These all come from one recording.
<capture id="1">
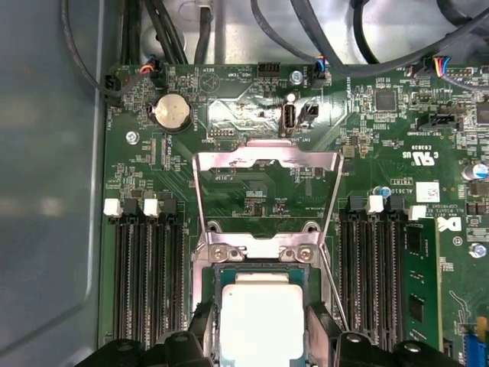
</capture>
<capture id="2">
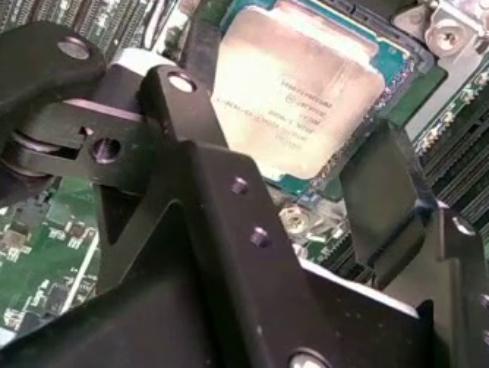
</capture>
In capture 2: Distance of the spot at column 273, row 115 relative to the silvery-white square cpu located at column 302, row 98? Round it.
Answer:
0.01 meters
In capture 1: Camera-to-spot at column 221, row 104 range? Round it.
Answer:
0.18 meters
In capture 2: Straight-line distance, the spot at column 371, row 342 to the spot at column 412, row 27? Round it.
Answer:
0.09 meters
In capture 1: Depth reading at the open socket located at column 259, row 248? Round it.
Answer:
0.16 meters
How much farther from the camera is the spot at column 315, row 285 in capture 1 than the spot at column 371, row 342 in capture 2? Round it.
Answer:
0.08 meters
